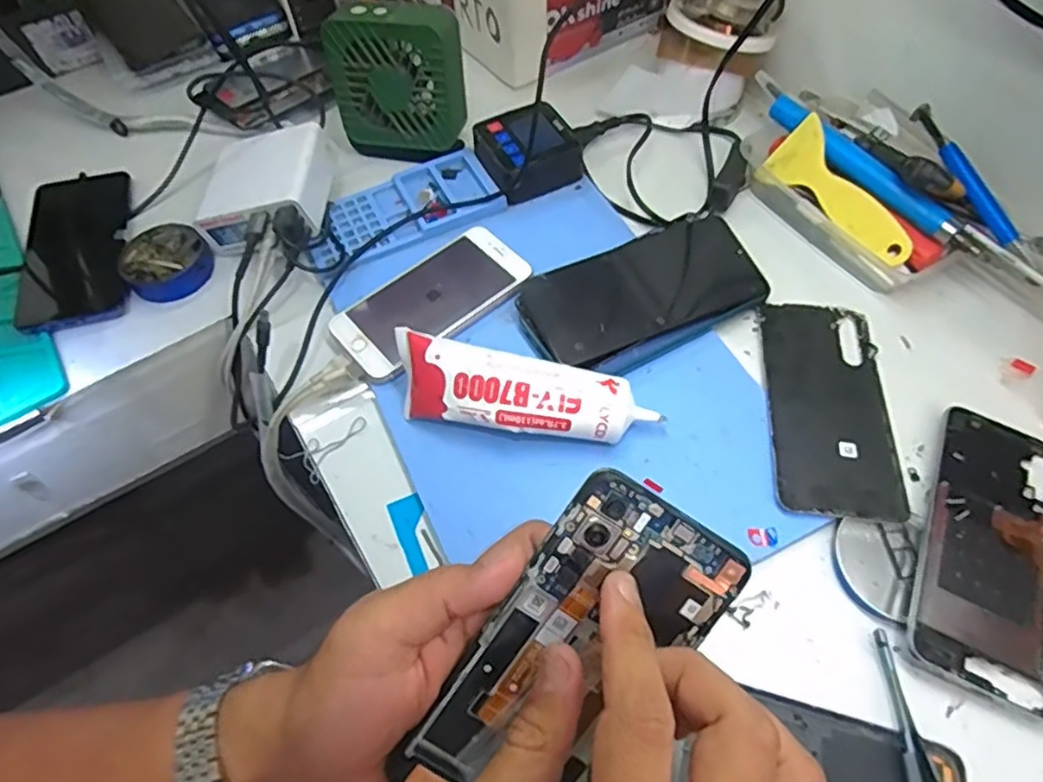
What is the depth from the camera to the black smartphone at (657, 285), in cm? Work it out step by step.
Edge pixels: (533, 342), (751, 258)
Physical span parallel to the image plane ≈ 15.9 cm
Apparent span = √((751 − 533)² + (342 − 258)²) = 234 px
Focal length ≈ 650 px
Depth = focal length × physical span ÷ apparent span = 650 × 15.9 ÷ 234 = 44.2 cm
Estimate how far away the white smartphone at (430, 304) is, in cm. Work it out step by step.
Edge pixels: (348, 357), (508, 246)
Physical span parallel to the image plane ≈ 13.3 cm
Apparent span = √((508 − 348)² + (357 − 246)²) = 195 px
Depth = focal length × physical span ÷ apparent span = 650 × 13.3 ÷ 195 = 44.3 cm
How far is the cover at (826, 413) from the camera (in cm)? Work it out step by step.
Edge pixels: (823, 306), (844, 517)
Physical span parallel to the image plane ≈ 13.1 cm
Apparent span = √((844 − 823)² + (517 − 306)²) = 212 px
Depth = focal length × physical span ÷ apparent span = 650 × 13.1 ÷ 212 = 40.2 cm
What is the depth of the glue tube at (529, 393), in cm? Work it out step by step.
Edge pixels: (400, 359), (663, 419)
Physical span parallel to the image plane ≈ 16.0 cm
Apparent span = √((663 − 400)² + (419 − 359)²) = 270 px
Depth = focal length × physical span ÷ apparent span = 650 × 16.0 ÷ 270 = 38.5 cm
